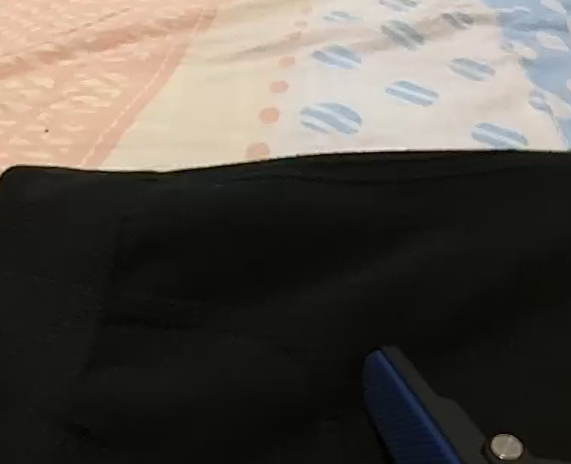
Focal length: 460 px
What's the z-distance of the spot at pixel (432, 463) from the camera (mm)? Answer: Its depth is about 77 mm.
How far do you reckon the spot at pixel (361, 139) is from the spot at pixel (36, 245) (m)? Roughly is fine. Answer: I get 0.15 m.
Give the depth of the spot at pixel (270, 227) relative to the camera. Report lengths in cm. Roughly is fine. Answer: Roughly 13 cm from the viewpoint.
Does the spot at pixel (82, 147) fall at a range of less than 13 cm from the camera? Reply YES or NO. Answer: NO
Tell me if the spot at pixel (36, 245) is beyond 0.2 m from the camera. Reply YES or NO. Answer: NO
